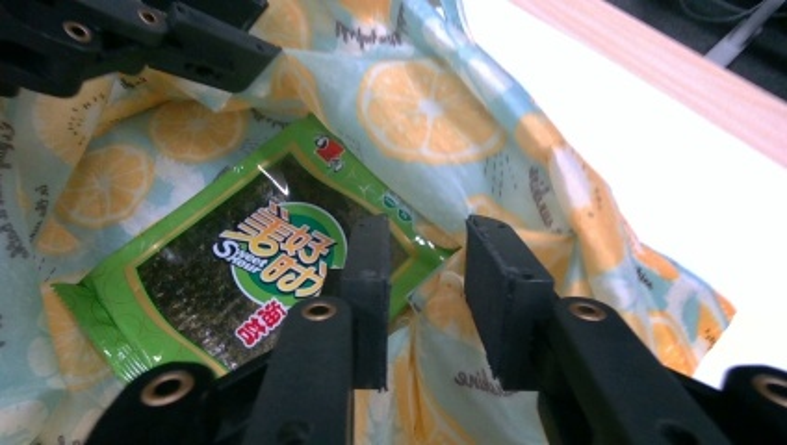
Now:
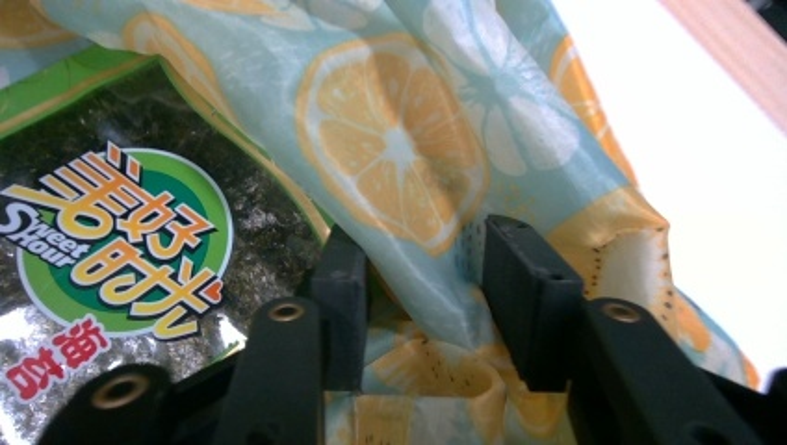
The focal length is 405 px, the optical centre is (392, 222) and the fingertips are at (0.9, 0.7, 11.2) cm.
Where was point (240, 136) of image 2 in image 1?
[343, 188]
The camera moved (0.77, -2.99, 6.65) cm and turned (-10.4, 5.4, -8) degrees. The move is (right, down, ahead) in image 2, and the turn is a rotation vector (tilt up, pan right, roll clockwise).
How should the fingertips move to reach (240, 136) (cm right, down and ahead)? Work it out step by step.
Match in image 1: (343, 188)
Lens distortion: small
With the camera's turn undone = (343, 188) rotated by (10.4, -5.4, 8) degrees = (312, 101)
Shift in x = 312 - 240 = 72 px
Pixels from centre = 312 - 392 = -80 px
Depth = (focal length * move right - pixels from centre * move ahead) / shift = (405 * 0.77 - (-80) * 6.65) / 72 = (311.85 - (-532)) / 72 = 843.85 / 72 = 11.7 cm
Right of the camera = (x - centre x) * depth / focal length = (240 - 392) * 11.7 / 405 = -4.4 cm
Down from the camera = (y - centre y) * depth / focal length = (136 - 222) * 11.7 / 405 = -2.5 cm
Offset = (right, down, depth) - fingertips = (-4.4, -2.5, 11.7) - (0.9, 0.7, 11.2) = (-5.3, -3.2, 0.5) cm
Would the fingertips close on that exact spot? no
